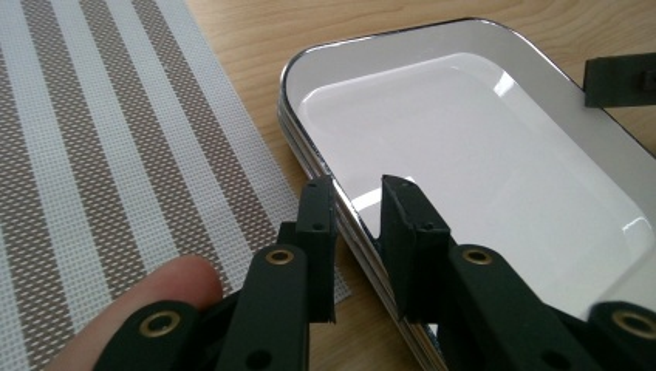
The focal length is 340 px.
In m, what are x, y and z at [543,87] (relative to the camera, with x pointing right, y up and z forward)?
(0.119, 0.054, 0.184)

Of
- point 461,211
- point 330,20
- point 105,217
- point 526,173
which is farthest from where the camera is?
point 330,20

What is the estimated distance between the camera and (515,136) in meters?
0.18

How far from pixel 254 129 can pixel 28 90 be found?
9.0 centimetres

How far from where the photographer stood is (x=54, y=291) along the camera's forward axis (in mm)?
103

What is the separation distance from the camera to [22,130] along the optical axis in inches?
4.95

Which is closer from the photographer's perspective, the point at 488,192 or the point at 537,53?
the point at 488,192

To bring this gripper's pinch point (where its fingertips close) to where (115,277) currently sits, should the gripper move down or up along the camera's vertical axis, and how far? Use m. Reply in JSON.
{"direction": "down", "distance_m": 0.022}

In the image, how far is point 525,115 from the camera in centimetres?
18.5

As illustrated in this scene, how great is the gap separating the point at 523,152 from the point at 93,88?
0.20m

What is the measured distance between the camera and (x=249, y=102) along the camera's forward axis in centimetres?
15.8

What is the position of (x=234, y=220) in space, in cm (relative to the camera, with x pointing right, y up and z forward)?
(-3.6, -1.3, 12.7)

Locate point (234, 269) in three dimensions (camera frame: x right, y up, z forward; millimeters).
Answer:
(-33, -30, 118)

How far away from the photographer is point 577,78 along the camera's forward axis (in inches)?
9.48

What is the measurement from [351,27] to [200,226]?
0.15 m

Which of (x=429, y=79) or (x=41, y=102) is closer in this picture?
(x=41, y=102)

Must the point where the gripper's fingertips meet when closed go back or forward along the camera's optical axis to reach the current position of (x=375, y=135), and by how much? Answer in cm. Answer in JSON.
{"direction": "forward", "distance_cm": 4.5}

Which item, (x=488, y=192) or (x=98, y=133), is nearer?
(x=98, y=133)

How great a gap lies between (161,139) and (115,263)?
0.171ft

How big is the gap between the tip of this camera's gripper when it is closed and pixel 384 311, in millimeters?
42

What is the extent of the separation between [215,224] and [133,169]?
3.9 centimetres

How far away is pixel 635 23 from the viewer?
12.35 inches

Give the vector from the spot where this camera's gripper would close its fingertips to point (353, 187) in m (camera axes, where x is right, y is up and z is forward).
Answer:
(0.001, 0.007, 0.025)

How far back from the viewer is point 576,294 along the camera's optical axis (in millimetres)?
136

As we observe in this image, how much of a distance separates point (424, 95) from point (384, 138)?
0.04m

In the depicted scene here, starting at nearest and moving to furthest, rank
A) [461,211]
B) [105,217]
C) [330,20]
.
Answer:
[105,217] → [461,211] → [330,20]

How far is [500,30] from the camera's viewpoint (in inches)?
7.29
